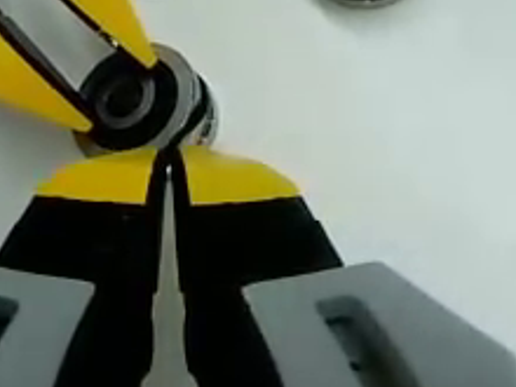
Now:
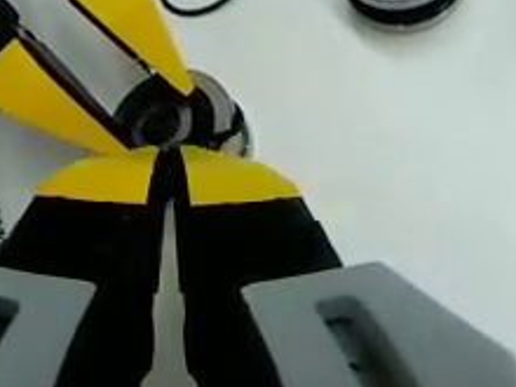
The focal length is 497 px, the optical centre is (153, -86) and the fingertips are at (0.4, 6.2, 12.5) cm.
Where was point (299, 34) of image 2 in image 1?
[264, 10]
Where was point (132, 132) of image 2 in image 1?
[96, 106]
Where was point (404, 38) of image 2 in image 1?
[369, 13]
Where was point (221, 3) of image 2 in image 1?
out of view
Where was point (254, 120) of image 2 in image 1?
[218, 93]
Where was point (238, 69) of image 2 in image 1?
[201, 44]
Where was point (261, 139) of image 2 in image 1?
[224, 113]
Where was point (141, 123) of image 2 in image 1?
[106, 97]
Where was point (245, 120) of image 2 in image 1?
[209, 94]
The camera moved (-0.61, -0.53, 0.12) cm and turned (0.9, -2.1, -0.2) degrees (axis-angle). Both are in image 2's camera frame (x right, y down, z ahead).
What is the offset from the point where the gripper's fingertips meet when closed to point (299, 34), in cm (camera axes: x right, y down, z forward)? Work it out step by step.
Match in image 1: (264, 10)
Lens distortion: too large to triangulate
Depth: about 15.5 cm
Right of the camera: about 4.8 cm
Down from the camera: about 3.9 cm
From the fingertips = (right, down, depth) - fingertips = (4.8, 3.9, 15.5) - (0.4, 6.2, 12.5) = (4.4, -2.3, 3.0) cm
Between the fingers? no
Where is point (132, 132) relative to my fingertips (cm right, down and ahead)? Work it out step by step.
Match in image 1: (96, 106)
Lens distortion: too large to triangulate
Depth: about 13.5 cm
Right of the camera: about -0.6 cm
Down from the camera: about 6.3 cm
From the fingertips = (right, down, depth) - fingertips = (-0.6, 6.3, 13.5) - (0.4, 6.2, 12.5) = (-1.0, 0.1, 1.0) cm
Between the fingers? maybe
